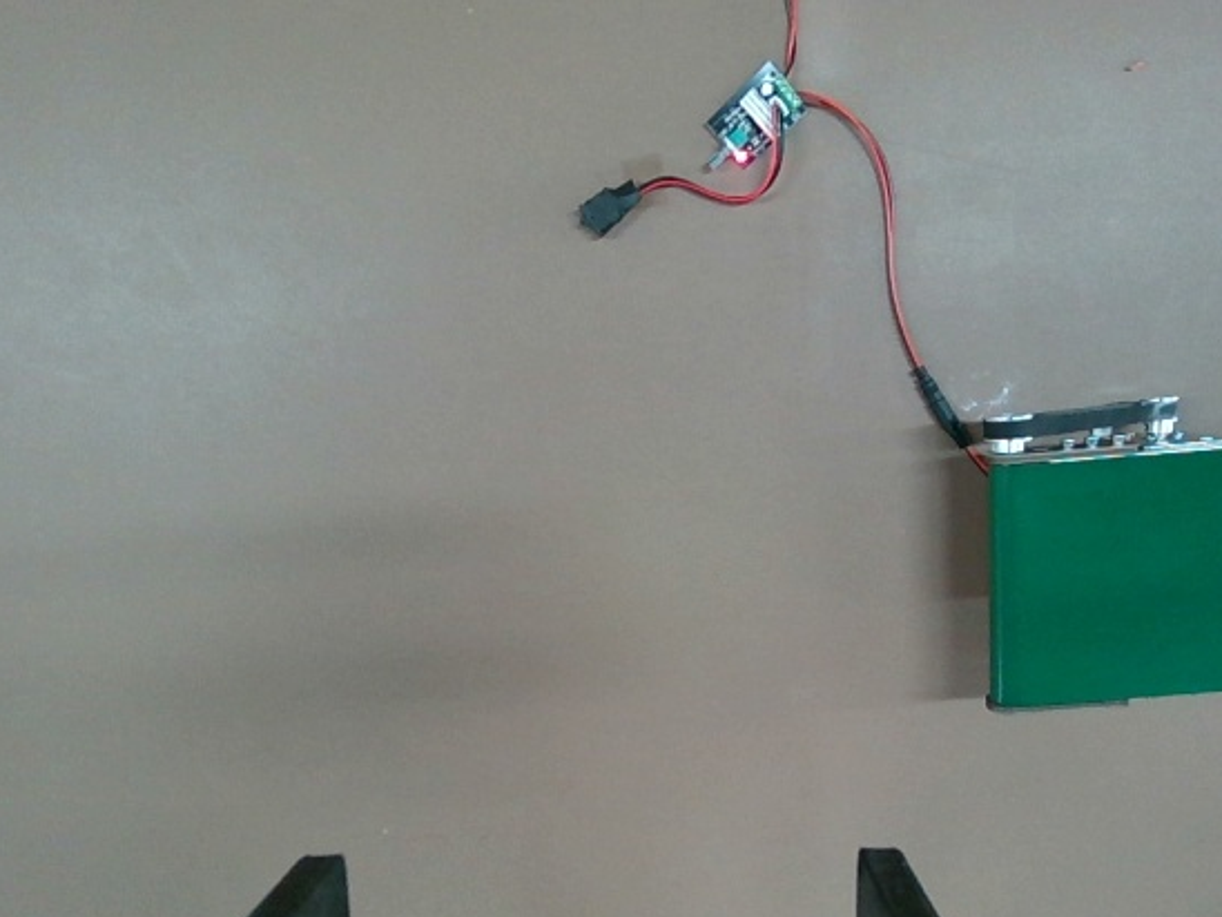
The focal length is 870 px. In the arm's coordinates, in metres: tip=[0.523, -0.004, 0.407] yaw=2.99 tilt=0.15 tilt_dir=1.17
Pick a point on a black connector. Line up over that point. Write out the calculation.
Black connector: pixel (614, 201)
Where the gripper would land: (671, 490)
Gap right in the picture ≈ -0.031 m
Gap up in the picture ≈ 0.178 m
Picture right, in the arm's axes = (cos(yaw), sin(yaw)) = (cos(2.99), sin(2.99)) = (-0.989, 0.151)
Picture up, in the arm's axes = (-sin(yaw), cos(yaw)) = (-0.151, -0.989)
Move = gap right * picture right + gap up * picture up = -0.031 * (-0.989, 0.151) + 0.178 * (-0.151, -0.989) = (0.004, -0.181) m
New position = tip + move = (0.523, -0.004) + (0.004, -0.181) = (0.527, -0.185) m
Length of the move = sqrt(0.004^2 + (-0.181)^2) = 0.181 m
Lined up already (within 0.02 m)? 0.181 >= 0.02, so no
